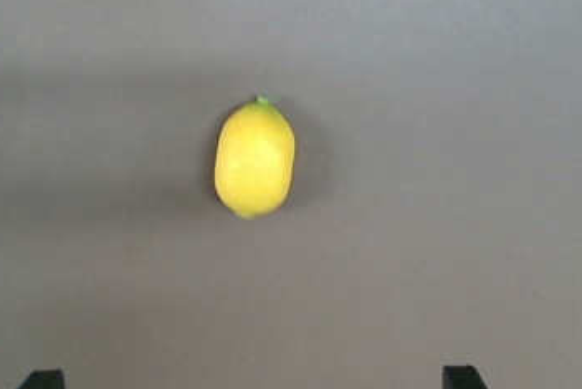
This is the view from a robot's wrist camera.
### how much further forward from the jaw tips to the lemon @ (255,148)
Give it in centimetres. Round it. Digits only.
30

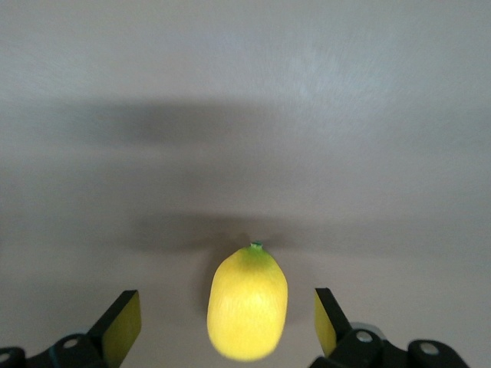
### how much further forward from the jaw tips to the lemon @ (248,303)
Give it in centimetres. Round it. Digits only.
3

